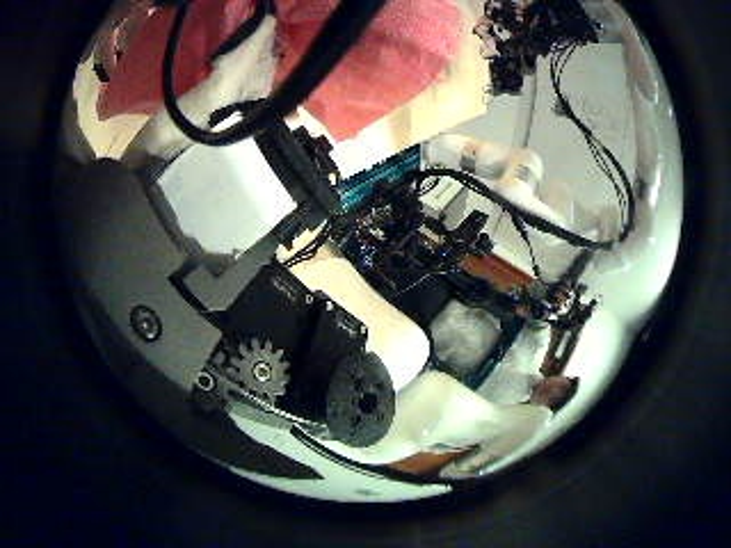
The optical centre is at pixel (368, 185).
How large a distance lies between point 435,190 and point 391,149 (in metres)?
1.043

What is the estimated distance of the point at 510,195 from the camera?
276 millimetres

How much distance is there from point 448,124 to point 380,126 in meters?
0.263

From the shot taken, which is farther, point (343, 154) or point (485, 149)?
point (485, 149)

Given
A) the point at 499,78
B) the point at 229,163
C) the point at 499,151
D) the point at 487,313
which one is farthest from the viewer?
the point at 487,313

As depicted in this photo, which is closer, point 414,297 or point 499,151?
point 499,151

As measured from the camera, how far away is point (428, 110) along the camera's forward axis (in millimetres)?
386

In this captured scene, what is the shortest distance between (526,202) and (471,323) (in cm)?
49.2

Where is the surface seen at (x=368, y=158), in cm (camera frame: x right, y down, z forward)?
(0.1, -5.1, 33.5)

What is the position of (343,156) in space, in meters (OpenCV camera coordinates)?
(-0.043, -0.050, 0.298)

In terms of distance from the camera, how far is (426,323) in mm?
485

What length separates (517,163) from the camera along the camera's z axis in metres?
0.301

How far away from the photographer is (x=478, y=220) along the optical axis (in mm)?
282

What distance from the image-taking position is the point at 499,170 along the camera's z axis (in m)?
0.340

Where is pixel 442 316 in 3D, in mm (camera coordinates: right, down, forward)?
(263, 469, 491)

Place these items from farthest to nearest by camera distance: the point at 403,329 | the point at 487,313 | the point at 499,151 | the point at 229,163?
the point at 487,313, the point at 499,151, the point at 229,163, the point at 403,329

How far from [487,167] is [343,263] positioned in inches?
14.99

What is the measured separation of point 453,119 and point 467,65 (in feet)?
0.610

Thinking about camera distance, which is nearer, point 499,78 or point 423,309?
point 499,78

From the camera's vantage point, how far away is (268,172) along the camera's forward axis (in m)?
0.230

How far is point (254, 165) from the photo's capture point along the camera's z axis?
0.213m

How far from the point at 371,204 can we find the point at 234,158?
332 millimetres

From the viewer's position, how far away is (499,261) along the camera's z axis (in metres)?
1.177
